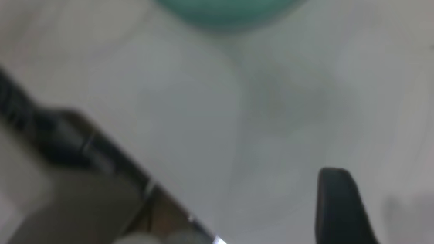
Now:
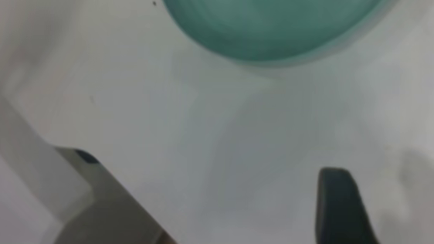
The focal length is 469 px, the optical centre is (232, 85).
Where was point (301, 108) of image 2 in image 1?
[254, 77]
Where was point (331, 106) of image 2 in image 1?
[276, 75]
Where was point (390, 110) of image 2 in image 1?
[318, 76]
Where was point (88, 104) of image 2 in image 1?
[81, 79]
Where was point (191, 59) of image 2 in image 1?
[170, 42]
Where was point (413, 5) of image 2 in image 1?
[336, 3]
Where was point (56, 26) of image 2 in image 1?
[57, 17]
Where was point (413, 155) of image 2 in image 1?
[333, 108]
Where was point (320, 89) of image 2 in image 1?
[268, 62]
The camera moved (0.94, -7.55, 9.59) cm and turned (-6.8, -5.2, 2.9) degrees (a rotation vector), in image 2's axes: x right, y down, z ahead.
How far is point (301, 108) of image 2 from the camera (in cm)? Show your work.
In image 1: (254, 77)
Lens distortion: small
Corrected for the turn = (254, 77) rotated by (6.8, 5.2, -2.9) degrees = (296, 18)
Parallax in y = 18 - 108 = -90 px
Pixels from centre = 18 - 85 = -67 px
Depth = (focal length × move down - pixels from centre × move ahead) / parallax = (469 × (-7.55) - (-67) × 9.59) / (-90) = (-3540.95 - (-642.53)) / (-90) = -2898.42 / (-90) = 32.2 cm
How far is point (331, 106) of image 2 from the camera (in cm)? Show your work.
In image 1: (276, 75)
Lens distortion: small
Corrected for the turn = (276, 75) rotated by (6.8, 5.2, -2.9) degrees = (318, 15)
Parallax in y = 15 - 106 = -91 px
Pixels from centre = 15 - 85 = -70 px
Depth = (focal length × move down - pixels from centre × move ahead) / parallax = (469 × (-7.55) - (-70) × 9.59) / (-91) = (-3540.95 - (-671.3)) / (-91) = -2869.65 / (-91) = 31.5 cm
